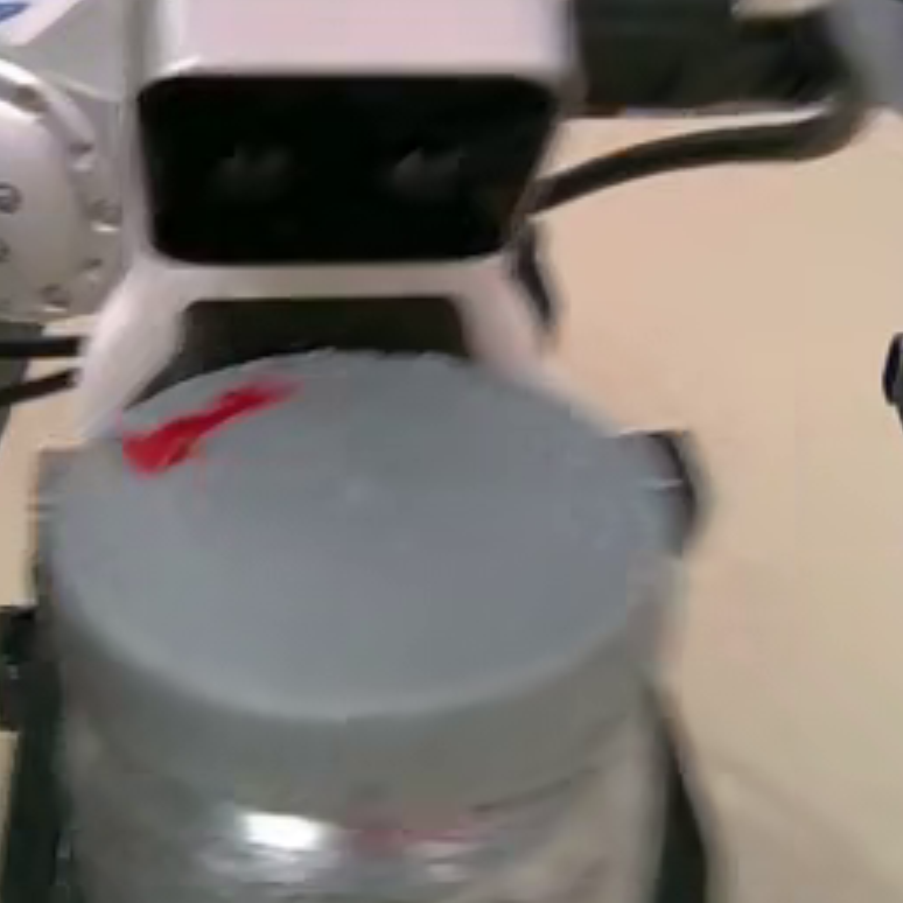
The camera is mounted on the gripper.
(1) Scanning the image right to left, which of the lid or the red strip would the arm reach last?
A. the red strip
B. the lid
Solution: A
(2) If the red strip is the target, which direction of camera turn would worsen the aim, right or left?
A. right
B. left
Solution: A
